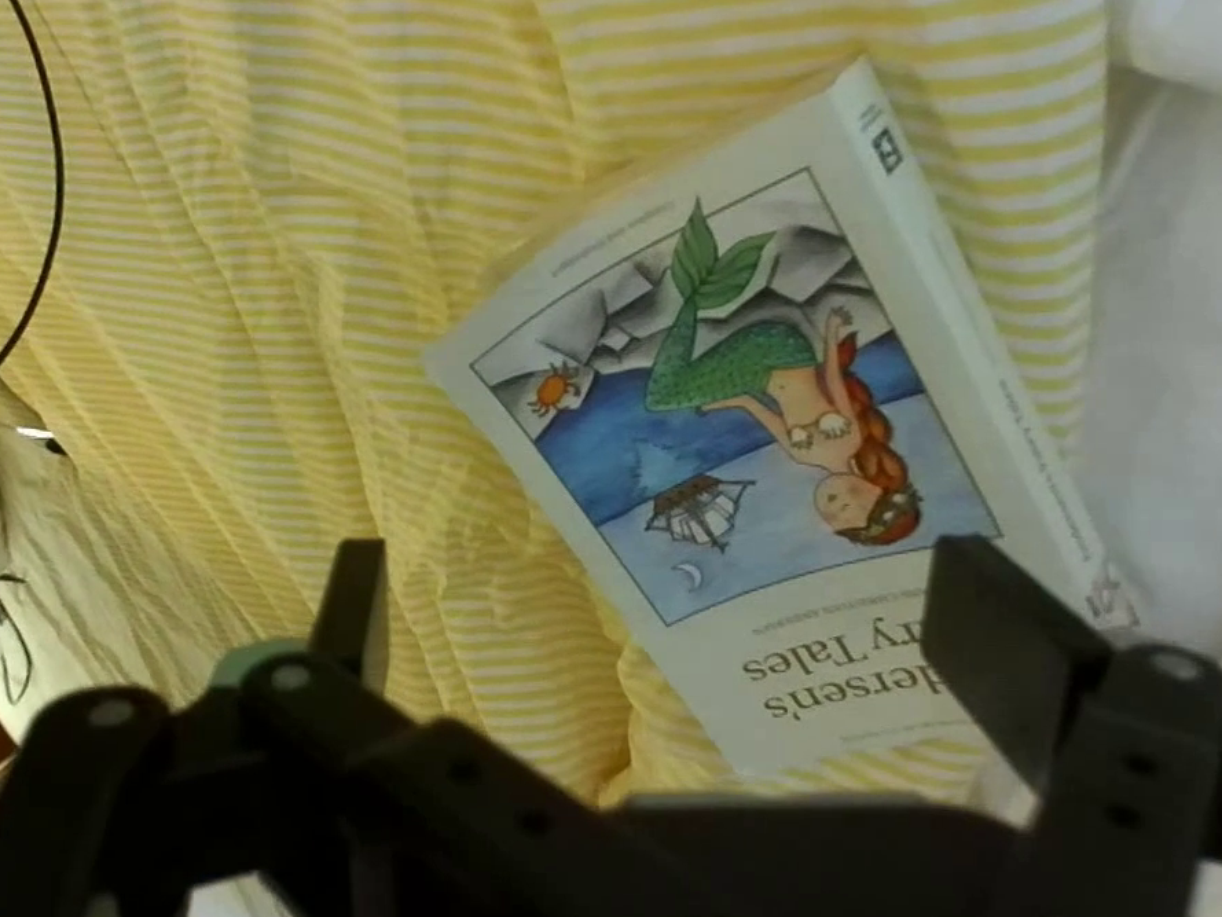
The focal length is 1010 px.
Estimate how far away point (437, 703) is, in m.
0.557
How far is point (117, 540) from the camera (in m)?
0.977
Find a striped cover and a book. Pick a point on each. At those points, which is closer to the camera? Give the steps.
Striped cover: pixel (337, 107), depth ≈ 38.3 cm
Book: pixel (727, 371), depth ≈ 26.8 cm
Compare the depths: 26.8 < 38.3
Closer to the camera: book
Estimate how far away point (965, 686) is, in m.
0.148
